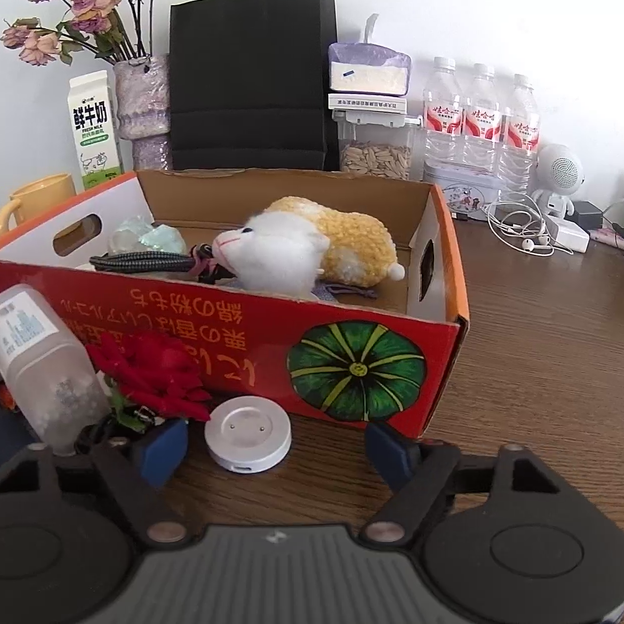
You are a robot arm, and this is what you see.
Q1. Quick check: the round white puck-shaped charger wider than 1 inch? (Y/N)
A1. Y

Q2. From where this photo was taken, how far away is the round white puck-shaped charger? Use inches. Number only.
A2. 6.5

Q3. whats closer to the camera the red pumpkin-printed cardboard box or the plush sheep
A3. red pumpkin-printed cardboard box

Q4. please estimate depth for the red artificial rose
Use inches. Number only.
A4. 5.8

Q5. Next, the distance between the plush sheep @ (308, 246) and the red pumpkin-printed cardboard box @ (356, 370). Use inches. Number only.
A5. 3.2

